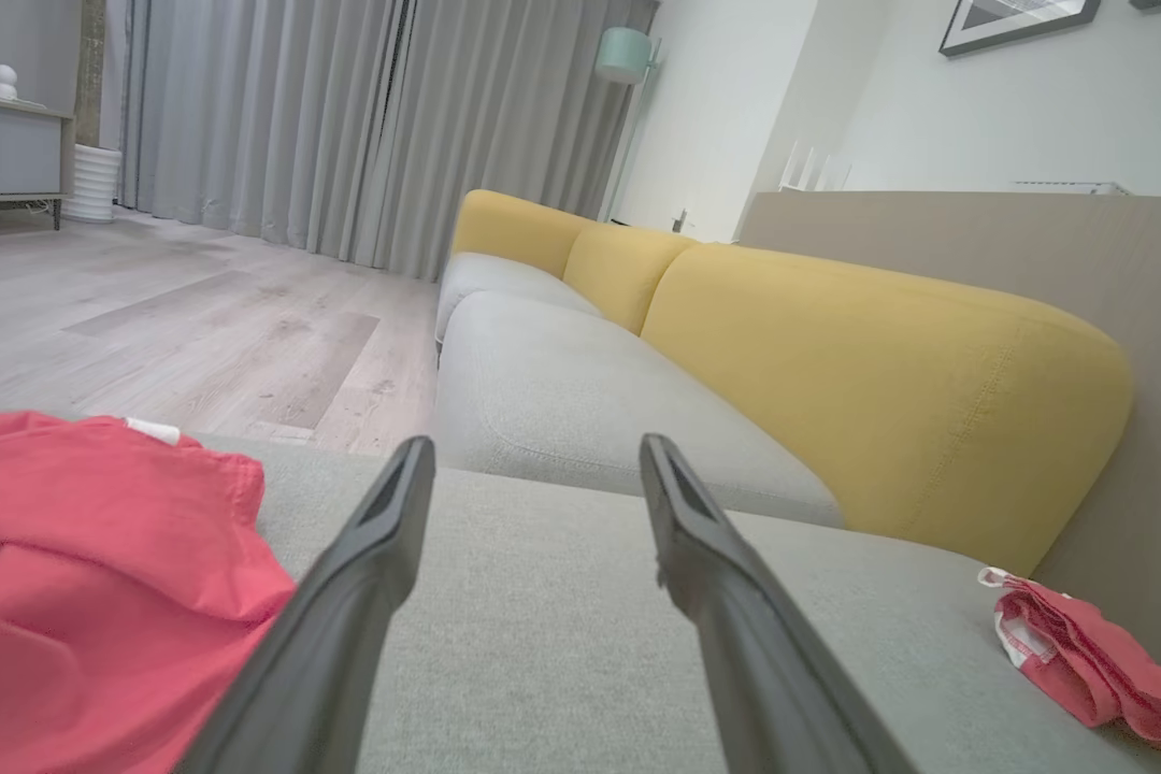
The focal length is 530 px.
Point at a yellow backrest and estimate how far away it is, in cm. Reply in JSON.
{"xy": [936, 388], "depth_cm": 71.2}
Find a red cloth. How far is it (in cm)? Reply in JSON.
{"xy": [47, 668], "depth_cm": 16.5}
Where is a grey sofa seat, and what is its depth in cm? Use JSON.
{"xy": [559, 388], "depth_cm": 78.9}
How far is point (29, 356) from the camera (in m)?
1.156
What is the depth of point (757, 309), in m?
1.142
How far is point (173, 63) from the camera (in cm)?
286.0
